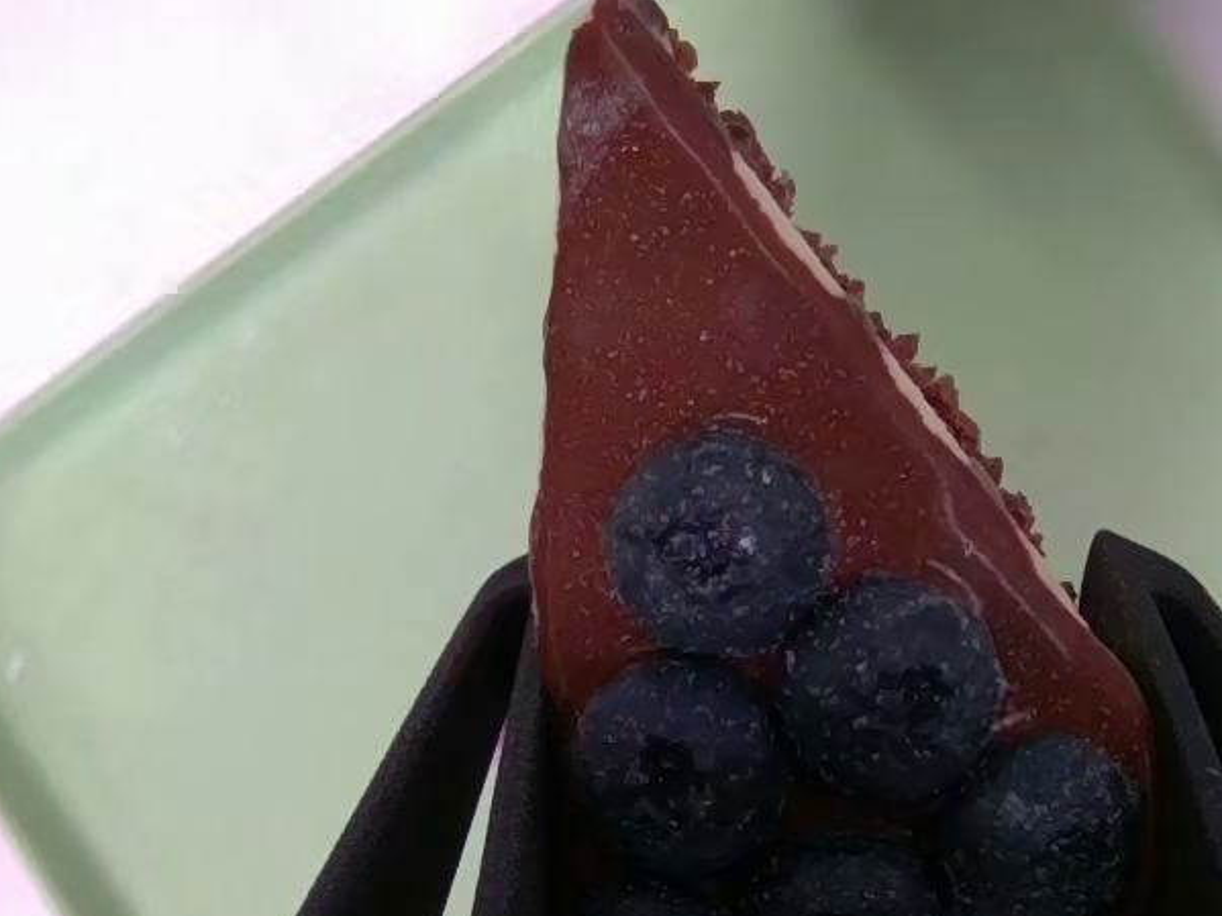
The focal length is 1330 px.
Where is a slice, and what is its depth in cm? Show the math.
Location: (786, 537)
Endpoints: (536, 576), (1041, 560)
Size in pixels = sqrt((1041 - 536)^2 + (576 - 560)^2) = 505 px
True size: about 4.3 cm
Depth = focal length * true size / size in pixels = 1330 * 4.3 / 505 = 11.3 cm
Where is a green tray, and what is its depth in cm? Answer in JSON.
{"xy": [196, 557], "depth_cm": 26.9}
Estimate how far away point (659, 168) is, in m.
0.12
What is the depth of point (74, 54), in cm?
28.0
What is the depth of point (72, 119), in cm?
27.9
